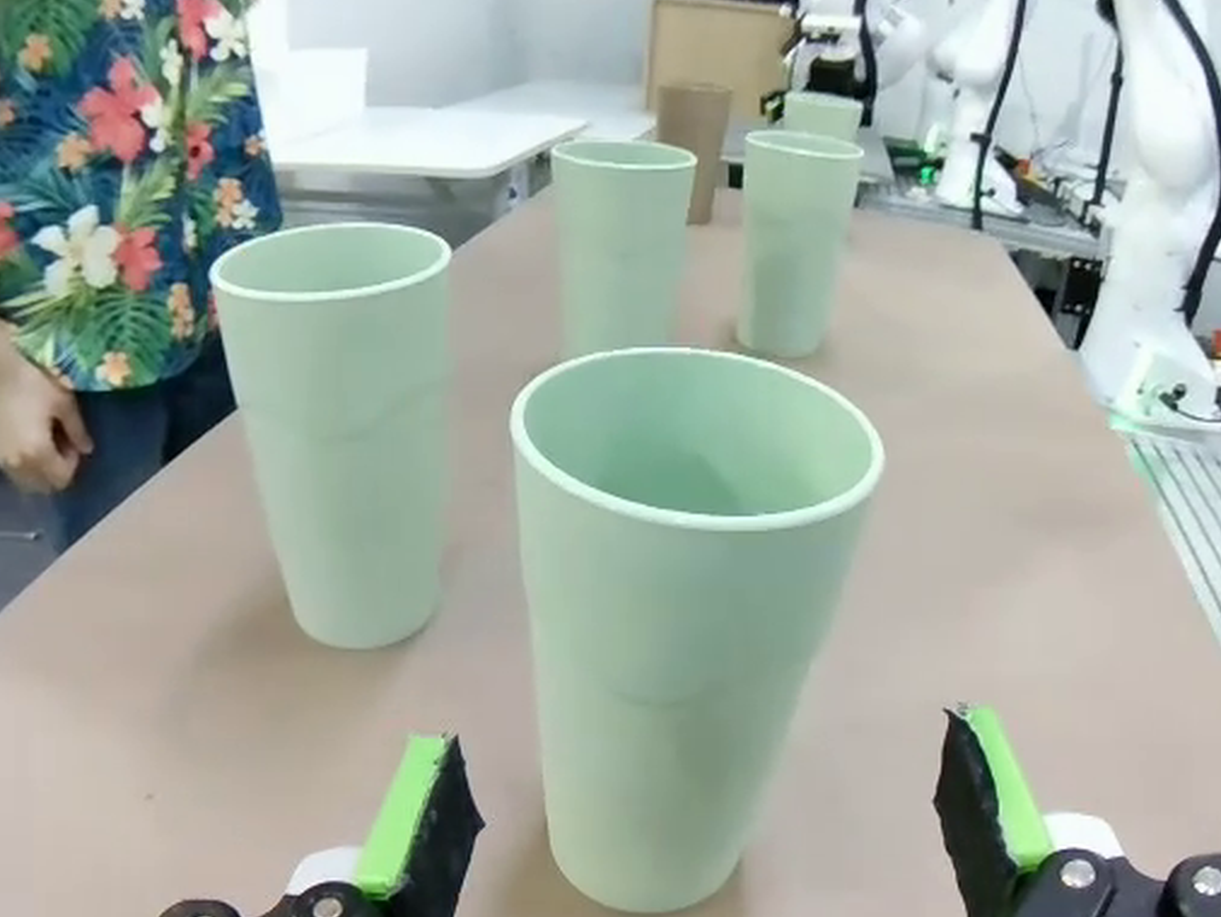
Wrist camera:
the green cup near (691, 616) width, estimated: 7.3 centimetres.
